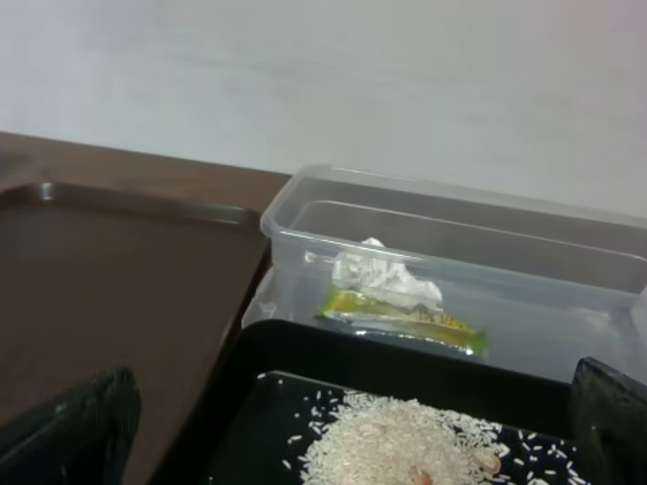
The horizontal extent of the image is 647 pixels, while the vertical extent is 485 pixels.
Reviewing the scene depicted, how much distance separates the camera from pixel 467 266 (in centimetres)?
33.3

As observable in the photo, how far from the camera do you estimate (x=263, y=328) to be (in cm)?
29.4

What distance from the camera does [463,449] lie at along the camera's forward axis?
0.875ft

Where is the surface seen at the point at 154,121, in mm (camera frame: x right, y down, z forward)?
(-236, -169, 622)

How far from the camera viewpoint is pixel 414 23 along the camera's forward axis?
50.0 centimetres

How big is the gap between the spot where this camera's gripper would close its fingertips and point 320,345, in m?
0.207

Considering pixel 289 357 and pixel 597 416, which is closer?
pixel 597 416

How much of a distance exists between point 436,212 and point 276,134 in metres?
0.301

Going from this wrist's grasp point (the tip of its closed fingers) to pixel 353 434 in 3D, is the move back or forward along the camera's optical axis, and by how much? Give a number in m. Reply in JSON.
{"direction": "forward", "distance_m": 0.179}

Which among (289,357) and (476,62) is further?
(476,62)

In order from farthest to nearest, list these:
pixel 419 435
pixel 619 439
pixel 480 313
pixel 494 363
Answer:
pixel 480 313 > pixel 494 363 > pixel 419 435 > pixel 619 439

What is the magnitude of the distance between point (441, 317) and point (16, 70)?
0.662 meters

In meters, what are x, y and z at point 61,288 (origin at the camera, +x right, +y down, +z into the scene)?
(-0.219, 0.039, 0.376)

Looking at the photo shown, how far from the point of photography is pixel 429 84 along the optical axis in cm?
52.8

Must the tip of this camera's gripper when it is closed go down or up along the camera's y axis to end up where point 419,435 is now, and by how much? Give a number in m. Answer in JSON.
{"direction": "down", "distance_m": 0.088}

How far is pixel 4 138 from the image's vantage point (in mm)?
656

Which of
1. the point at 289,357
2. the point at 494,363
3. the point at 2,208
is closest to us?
the point at 289,357

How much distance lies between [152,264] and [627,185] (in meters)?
0.572

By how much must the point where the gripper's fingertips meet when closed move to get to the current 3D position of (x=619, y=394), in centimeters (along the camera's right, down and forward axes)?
(4.8, -0.8, -2.1)

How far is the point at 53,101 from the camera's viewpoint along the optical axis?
0.637m

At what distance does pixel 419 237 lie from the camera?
382 mm

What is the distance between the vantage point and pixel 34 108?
64.8 centimetres

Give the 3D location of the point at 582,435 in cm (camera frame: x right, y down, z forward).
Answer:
(5.1, 3.8, 8.3)

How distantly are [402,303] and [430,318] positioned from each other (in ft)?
0.082

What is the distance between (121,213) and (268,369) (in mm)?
284

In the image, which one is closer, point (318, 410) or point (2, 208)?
point (318, 410)

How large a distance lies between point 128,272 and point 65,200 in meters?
0.165
